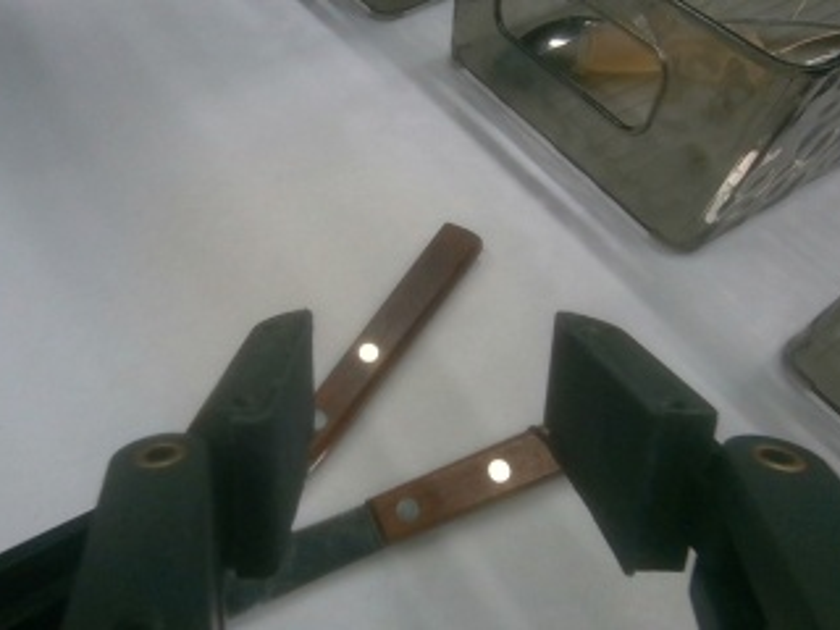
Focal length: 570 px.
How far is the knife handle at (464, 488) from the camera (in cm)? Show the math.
Actual span: about 1.3 cm
Opposite edges: (453, 462), (473, 508)
Apparent span = sqrt((473 - 453)^2 + (508 - 462)^2) = 50 px
Distance = focal length * actual span / apparent span = 570 * 1.3 / 50 = 14.8 cm
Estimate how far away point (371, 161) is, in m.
0.238
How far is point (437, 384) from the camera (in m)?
0.182
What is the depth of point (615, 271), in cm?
20.6
